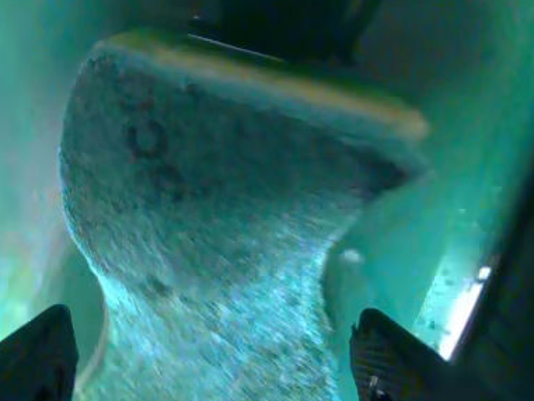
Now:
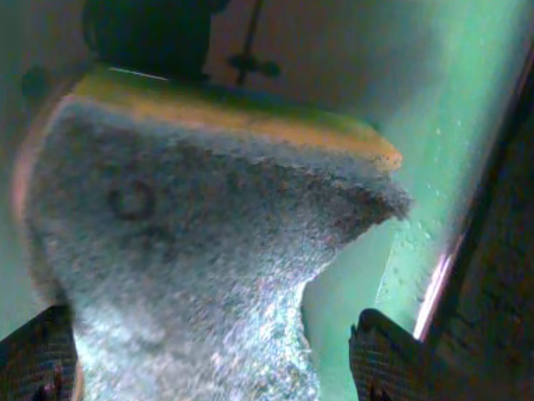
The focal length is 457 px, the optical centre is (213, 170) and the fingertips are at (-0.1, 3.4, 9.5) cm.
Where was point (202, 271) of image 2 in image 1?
[207, 214]
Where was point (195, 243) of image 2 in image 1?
[201, 185]
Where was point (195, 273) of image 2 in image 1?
[200, 216]
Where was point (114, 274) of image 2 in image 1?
[129, 209]
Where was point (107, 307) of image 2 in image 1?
[125, 243]
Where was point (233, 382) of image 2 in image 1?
[241, 339]
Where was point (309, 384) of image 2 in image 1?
[324, 362]
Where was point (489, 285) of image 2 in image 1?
out of view
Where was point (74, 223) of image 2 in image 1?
[98, 157]
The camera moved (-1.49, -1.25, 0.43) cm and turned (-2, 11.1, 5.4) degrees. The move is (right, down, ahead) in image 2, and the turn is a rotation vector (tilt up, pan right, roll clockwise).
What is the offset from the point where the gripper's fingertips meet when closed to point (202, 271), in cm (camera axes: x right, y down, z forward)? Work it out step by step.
Same point in image 1: (207, 214)
Lens distortion: small
With the camera's turn undone = (207, 214) rotated by (2, -11.1, -5.4) degrees = (121, 203)
Shift in x = 121 - 202 = -81 px
Pixels from centre = 121 - 213 = -92 px
Depth = (focal length × move right - pixels from centre × move ahead) / shift = (457 × (-1.49) - (-92) × 0.43) / (-81) = (-680.93 - (-39.56)) / (-81) = -641.37 / (-81) = 7.9 cm
Right of the camera = (x - centre x) × depth / focal length = (202 - 213) × 7.9 / 457 = -0.2 cm
Down from the camera = (y - centre y) × depth / focal length = (271 - 170) × 7.9 / 457 = 1.7 cm
Offset = (right, down, depth) - fingertips = (-0.2, 1.7, 7.9) - (-0.1, 3.4, 9.5) = (-0.1, -1.7, -1.6) cm
Is that point where the fingertips would close? no
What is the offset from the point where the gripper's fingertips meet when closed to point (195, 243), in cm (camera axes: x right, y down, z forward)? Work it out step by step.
Same point in image 1: (201, 185)
Lens distortion: small
With the camera's turn undone = (201, 185) rotated by (2, -11.1, -5.4) degrees = (112, 175)
Shift in x = 112 - 195 = -83 px
Pixels from centre = 112 - 213 = -101 px
Depth = (focal length × move right - pixels from centre × move ahead) / shift = (457 × (-1.49) - (-101) × 0.43) / (-83) = (-680.93 - (-43.43)) / (-83) = -637.5 / (-83) = 7.7 cm
Right of the camera = (x - centre x) × depth / focal length = (195 - 213) × 7.7 / 457 = -0.3 cm
Down from the camera = (y - centre y) × depth / focal length = (243 - 170) × 7.7 / 457 = 1.2 cm
Offset = (right, down, depth) - fingertips = (-0.3, 1.2, 7.7) - (-0.1, 3.4, 9.5) = (-0.2, -2.2, -1.8) cm
Is that point where the fingertips would close? no
